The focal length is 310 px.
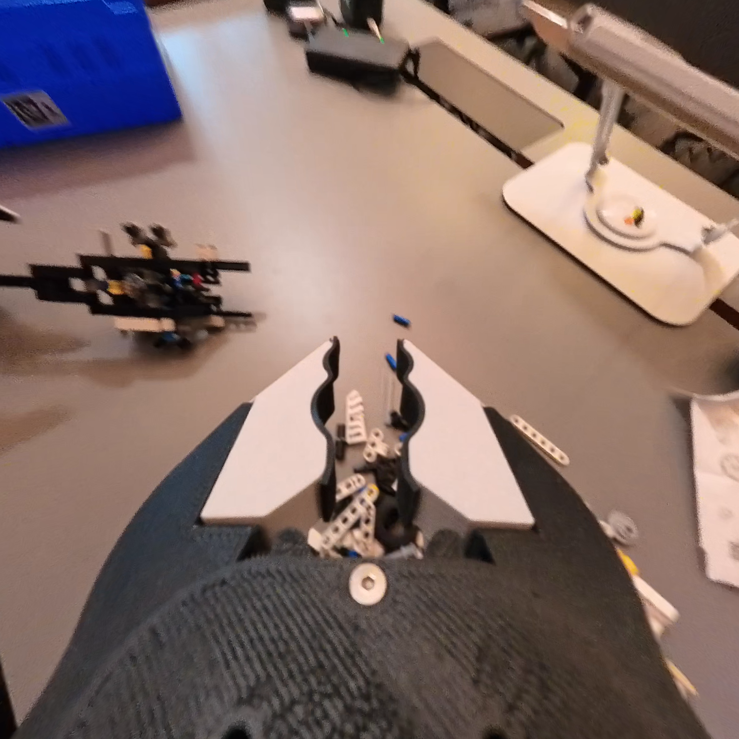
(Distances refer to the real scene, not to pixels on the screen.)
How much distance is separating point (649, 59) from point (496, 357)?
0.208m

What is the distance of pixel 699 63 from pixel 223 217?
37.0cm

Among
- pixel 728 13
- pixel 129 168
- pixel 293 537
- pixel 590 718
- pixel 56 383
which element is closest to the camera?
pixel 590 718

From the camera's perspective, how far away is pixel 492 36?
180.3 centimetres

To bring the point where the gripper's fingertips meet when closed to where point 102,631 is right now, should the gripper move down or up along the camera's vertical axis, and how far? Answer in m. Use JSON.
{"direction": "down", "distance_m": 0.055}

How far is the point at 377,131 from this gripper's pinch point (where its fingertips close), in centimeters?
35.9

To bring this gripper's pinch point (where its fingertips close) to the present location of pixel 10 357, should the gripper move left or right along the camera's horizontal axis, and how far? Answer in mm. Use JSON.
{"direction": "left", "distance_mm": 281}

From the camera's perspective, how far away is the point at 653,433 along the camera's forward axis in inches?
9.67

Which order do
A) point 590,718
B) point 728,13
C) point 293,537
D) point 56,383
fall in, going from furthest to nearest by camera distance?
point 56,383 > point 728,13 > point 293,537 > point 590,718

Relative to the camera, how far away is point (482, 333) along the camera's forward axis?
275 millimetres

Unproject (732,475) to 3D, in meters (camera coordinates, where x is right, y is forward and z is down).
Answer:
(0.257, 0.219, 0.075)

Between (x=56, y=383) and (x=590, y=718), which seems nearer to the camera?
(x=590, y=718)

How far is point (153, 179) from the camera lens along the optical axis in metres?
0.326

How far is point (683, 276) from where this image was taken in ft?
1.009

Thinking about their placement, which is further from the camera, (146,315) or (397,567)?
(146,315)

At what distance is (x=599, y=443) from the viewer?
0.241 meters

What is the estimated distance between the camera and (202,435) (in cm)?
22.7

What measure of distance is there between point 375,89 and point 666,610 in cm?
59.1

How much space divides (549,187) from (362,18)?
1.299 feet

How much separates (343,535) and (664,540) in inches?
8.75

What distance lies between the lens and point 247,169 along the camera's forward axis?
34.1 centimetres

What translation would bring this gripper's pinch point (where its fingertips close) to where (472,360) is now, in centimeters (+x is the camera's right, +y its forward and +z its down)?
(8.8, 11.1, 0.7)

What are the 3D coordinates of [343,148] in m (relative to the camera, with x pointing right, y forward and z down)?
(-0.030, 0.364, -0.259)

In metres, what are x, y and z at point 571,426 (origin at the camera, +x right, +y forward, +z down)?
(0.160, 0.245, 0.045)

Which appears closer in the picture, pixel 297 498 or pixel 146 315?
pixel 297 498

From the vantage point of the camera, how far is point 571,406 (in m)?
0.252

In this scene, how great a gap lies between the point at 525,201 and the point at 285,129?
0.960 feet
